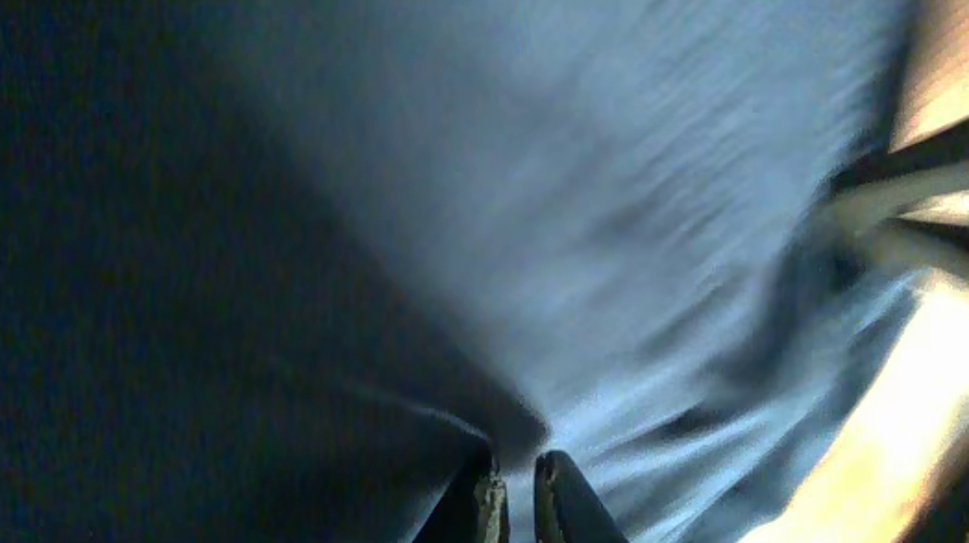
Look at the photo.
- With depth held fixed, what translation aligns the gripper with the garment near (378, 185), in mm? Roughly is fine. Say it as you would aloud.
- Left by twenty-two millimetres; up by forty-one millimetres.
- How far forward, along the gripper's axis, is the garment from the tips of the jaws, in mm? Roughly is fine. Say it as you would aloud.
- Twenty-three millimetres.
